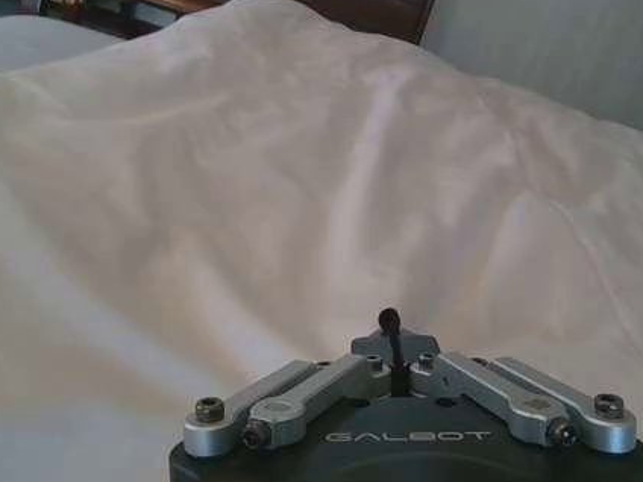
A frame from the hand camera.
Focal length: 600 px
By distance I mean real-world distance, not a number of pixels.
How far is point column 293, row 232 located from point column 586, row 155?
About 65.3 centimeters apart.

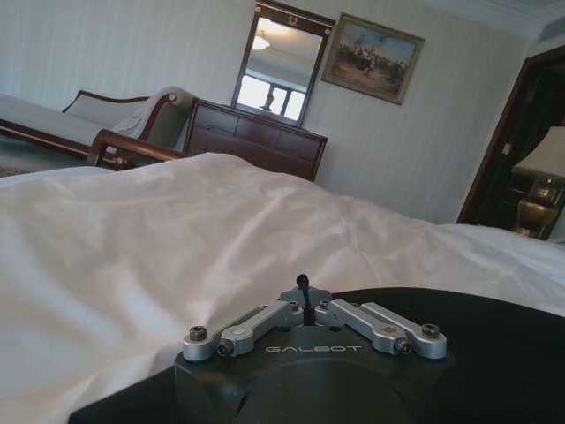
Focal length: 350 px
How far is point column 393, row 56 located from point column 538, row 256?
About 272.7 centimeters apart.

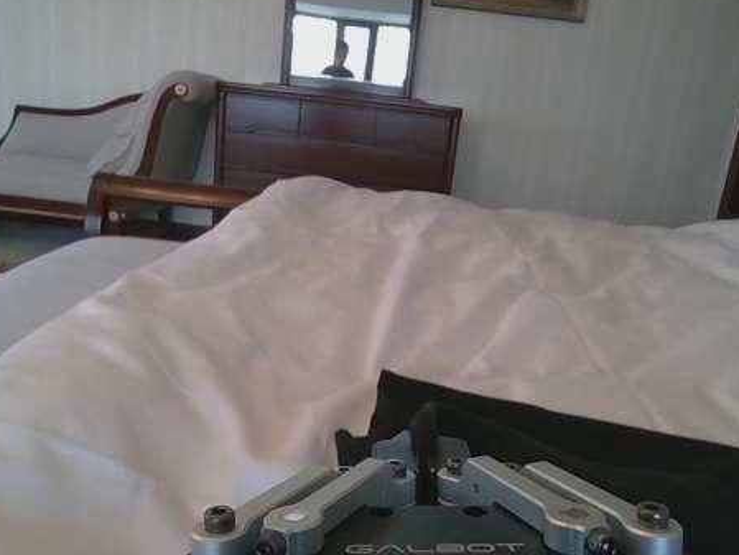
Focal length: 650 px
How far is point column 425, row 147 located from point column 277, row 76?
About 98.1 centimeters apart.

